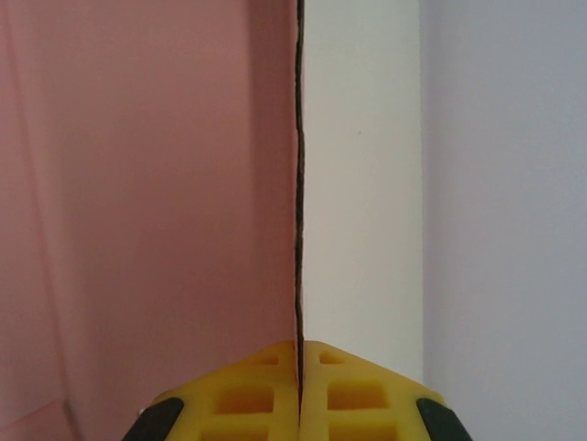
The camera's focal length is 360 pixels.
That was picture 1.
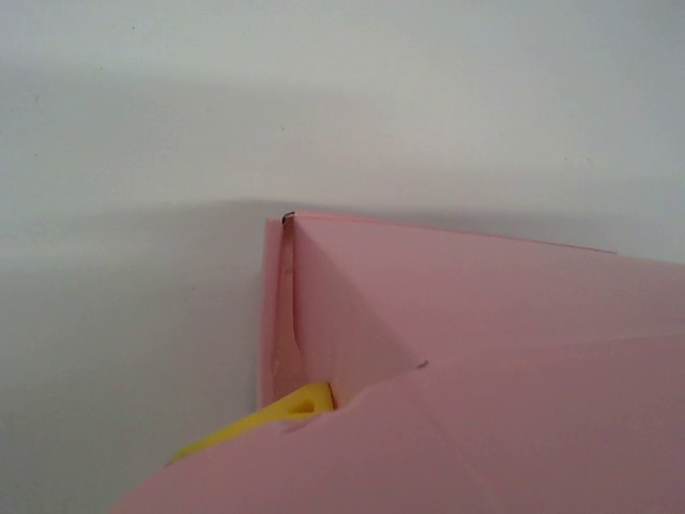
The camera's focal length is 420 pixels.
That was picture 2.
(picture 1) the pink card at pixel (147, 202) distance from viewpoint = 0.17 metres.
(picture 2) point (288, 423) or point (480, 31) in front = Point (288, 423).
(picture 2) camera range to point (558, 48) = 0.28 metres.
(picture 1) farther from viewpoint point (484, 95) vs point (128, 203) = Point (484, 95).
